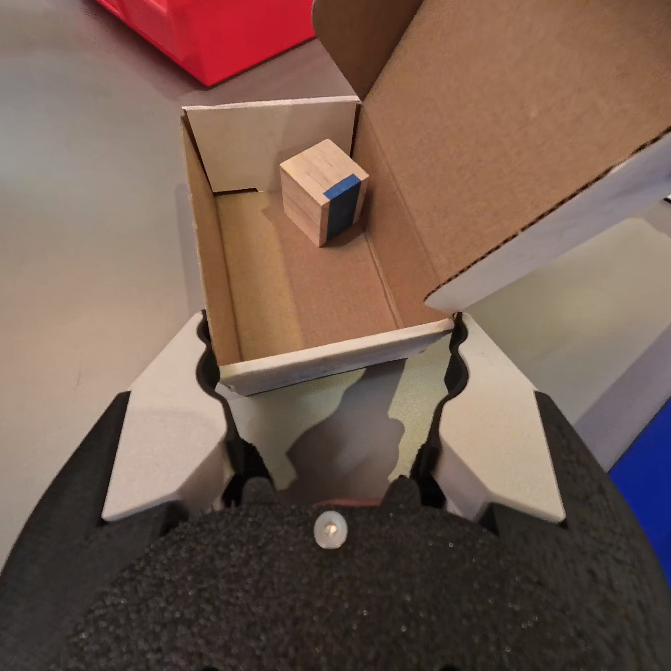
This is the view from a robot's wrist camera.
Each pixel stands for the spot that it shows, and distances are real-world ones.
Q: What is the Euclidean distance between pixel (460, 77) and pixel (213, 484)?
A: 17.3 cm
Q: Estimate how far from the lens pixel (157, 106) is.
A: 22.6 cm
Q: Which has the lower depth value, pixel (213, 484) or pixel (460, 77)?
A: pixel (213, 484)
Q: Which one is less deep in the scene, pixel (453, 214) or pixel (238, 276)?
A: pixel (453, 214)
